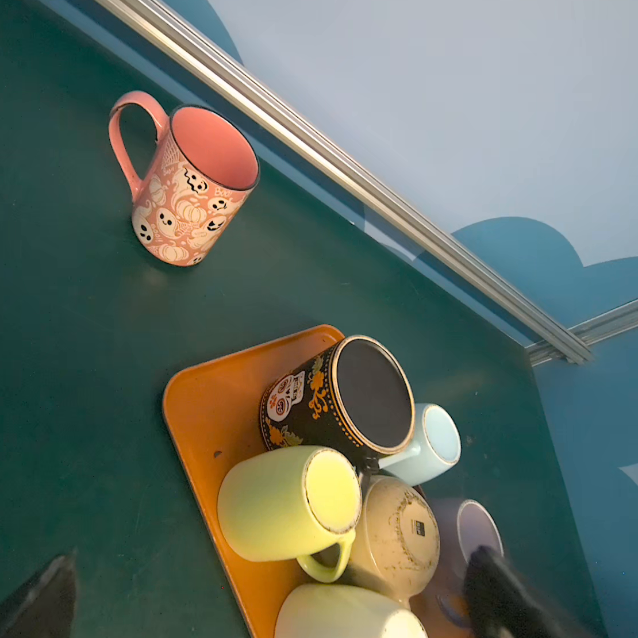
1. How wide is the yellow mug at (288, 494), so I know how far to open the claw? Measure in centimetres. Tell me briefly.
Probably around 10.9 cm.
2. Say the depth of the pink patterned mug at (193, 190). Measure in centimetres. Tell me briefly.
I'd say 32.6 cm.
3. Okay, the pink handle versus the yellow mug at (288, 494): which one's closer to the camera? Tell me briefly.
The yellow mug is closer.
